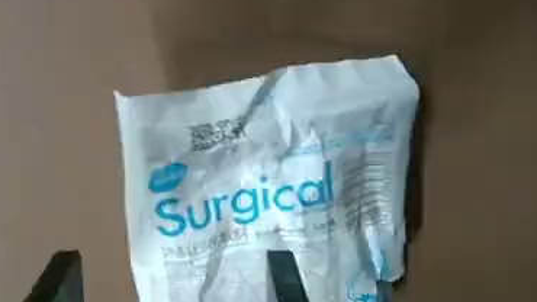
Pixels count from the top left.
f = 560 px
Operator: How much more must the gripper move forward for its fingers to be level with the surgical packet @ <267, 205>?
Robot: 1.0 cm.
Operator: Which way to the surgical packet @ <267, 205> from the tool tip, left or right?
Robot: Right.
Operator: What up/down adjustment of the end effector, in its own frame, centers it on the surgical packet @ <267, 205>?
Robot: Up 1.6 cm.
